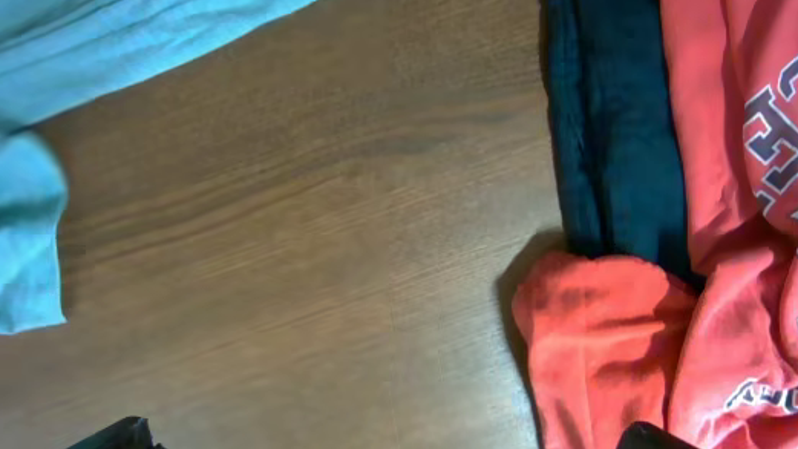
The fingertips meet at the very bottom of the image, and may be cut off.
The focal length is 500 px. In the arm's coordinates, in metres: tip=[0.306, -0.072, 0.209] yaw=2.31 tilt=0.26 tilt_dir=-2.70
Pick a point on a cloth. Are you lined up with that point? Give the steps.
Cloth: pixel (13, 52)
Where the gripper would land: (359, 257)
Error right in the image ≈ -0.191 m
Error up in the image ≈ 0.119 m
Image right, in the arm's axes = (cos(yaw), sin(yaw)) = (cos(2.31), sin(2.31)) = (-0.674, 0.739)
Image up, in the arm's axes = (-sin(yaw), cos(yaw)) = (-0.739, -0.674)
Move = error right * image right + error up * image up = -0.191 * (-0.674, 0.739) + 0.119 * (-0.739, -0.674) = (0.041, -0.221) m
New position = tip + move = (0.306, -0.072) + (0.041, -0.221) = (0.347, -0.293) m
Distance to move = sqrt(0.041^2 + (-0.221)^2) = 0.225 m
Lined up (within 0.02 m)? 0.225 >= 0.02, so no
